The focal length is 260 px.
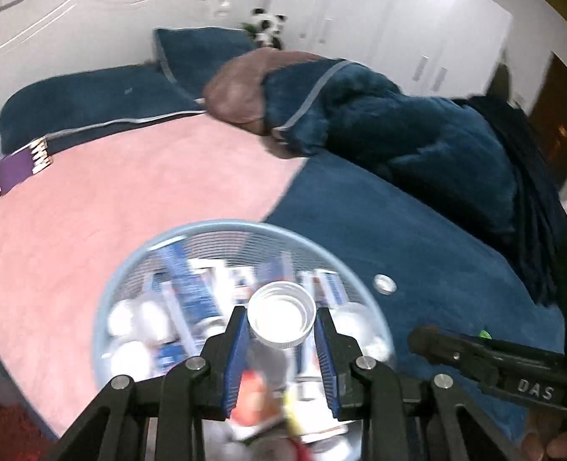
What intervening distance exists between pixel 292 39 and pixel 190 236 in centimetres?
178.1

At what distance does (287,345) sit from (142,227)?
0.30m

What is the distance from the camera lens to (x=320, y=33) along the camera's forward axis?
4.434 ft

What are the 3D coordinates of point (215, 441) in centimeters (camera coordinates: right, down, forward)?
(-4.0, 12.1, 10.9)

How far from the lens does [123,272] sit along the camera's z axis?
0.18 m

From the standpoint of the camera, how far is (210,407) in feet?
0.19

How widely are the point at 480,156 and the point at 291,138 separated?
0.52 metres

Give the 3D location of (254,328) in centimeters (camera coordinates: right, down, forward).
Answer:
(-1.3, 4.5, 11.4)

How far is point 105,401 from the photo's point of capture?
0.158 feet

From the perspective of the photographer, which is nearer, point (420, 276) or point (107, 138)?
point (420, 276)

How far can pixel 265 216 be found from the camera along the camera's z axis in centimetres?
43.1

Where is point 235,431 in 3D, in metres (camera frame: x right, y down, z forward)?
(-0.028, 0.115, 0.115)

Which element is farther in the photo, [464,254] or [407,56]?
[407,56]

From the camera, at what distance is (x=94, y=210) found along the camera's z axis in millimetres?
324

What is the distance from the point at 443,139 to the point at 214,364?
77.3 centimetres

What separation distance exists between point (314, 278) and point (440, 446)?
216mm

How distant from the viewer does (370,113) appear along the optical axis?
2.185ft

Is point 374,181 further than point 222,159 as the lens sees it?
Yes

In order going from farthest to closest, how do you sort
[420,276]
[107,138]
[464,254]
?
[464,254] → [107,138] → [420,276]

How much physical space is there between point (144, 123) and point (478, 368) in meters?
0.77

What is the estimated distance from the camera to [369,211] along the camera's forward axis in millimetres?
550

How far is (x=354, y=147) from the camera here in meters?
0.71

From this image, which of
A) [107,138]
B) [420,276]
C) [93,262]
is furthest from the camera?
[107,138]
